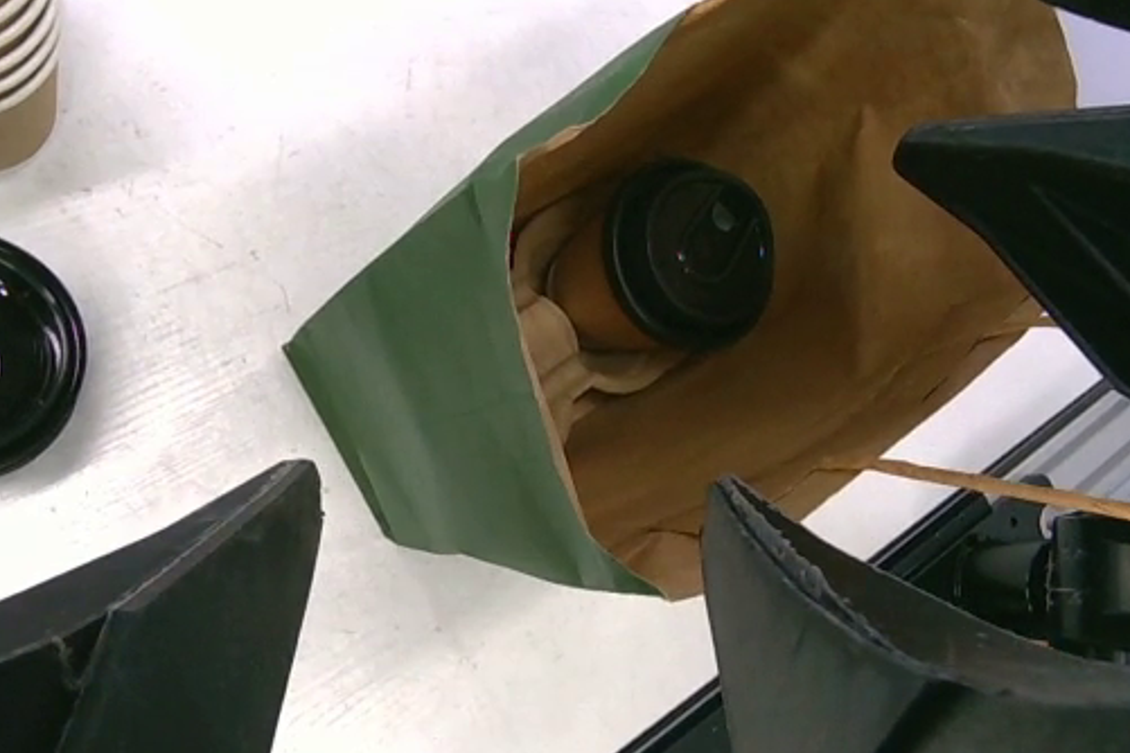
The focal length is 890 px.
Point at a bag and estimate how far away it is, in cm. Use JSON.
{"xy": [537, 456], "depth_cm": 21.5}
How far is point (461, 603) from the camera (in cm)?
45.2
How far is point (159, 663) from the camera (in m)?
0.090
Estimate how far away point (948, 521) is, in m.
0.576
